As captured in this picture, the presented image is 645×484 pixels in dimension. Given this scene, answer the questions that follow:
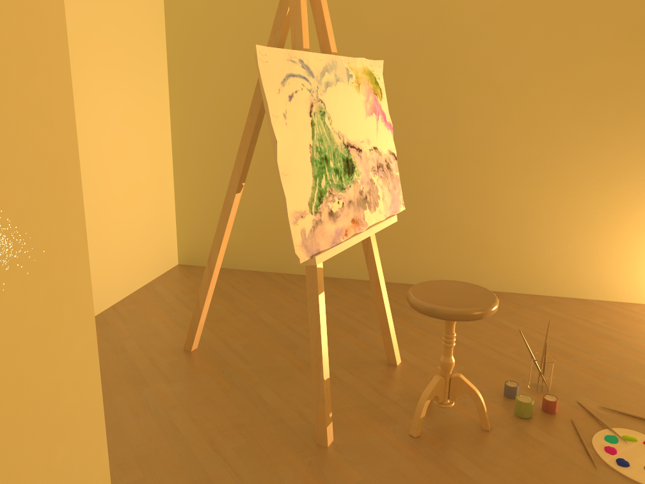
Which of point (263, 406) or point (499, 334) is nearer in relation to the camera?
point (263, 406)

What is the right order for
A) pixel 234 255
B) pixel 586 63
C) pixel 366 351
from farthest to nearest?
1. pixel 234 255
2. pixel 586 63
3. pixel 366 351

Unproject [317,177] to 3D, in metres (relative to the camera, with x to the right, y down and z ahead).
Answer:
(-0.02, -0.23, 2.07)

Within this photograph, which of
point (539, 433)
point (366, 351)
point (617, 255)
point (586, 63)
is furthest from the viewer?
point (617, 255)

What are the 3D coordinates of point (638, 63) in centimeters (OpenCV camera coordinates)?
(184, -104, 331)

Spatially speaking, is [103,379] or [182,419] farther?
[103,379]

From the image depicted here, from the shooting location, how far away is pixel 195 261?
14.1 feet

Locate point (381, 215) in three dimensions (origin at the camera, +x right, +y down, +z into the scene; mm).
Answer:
(261, -119, 2533)

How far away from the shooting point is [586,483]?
6.46ft

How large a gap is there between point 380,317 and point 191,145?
2.10 metres

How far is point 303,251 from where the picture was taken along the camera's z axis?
6.34 ft

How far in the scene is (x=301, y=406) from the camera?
241 centimetres

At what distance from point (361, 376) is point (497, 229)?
1603 mm

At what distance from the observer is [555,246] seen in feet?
12.1

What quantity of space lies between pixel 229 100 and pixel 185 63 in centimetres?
40

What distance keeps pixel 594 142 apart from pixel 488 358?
1574 millimetres

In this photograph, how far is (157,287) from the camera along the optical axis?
3829 mm

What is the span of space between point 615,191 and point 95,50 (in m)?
3.19

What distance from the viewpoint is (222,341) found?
3.02 metres

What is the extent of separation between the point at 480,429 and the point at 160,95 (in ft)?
9.70

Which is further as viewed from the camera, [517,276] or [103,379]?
[517,276]

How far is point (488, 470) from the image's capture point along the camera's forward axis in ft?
6.66

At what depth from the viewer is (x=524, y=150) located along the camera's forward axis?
3574 millimetres
